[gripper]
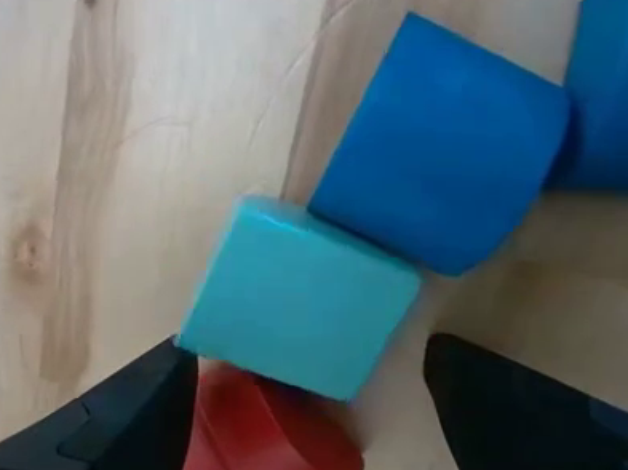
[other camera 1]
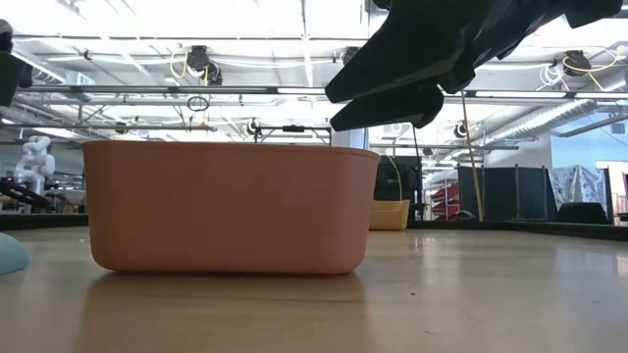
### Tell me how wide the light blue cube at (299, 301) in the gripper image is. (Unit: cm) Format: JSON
{"value_cm": 3.2}

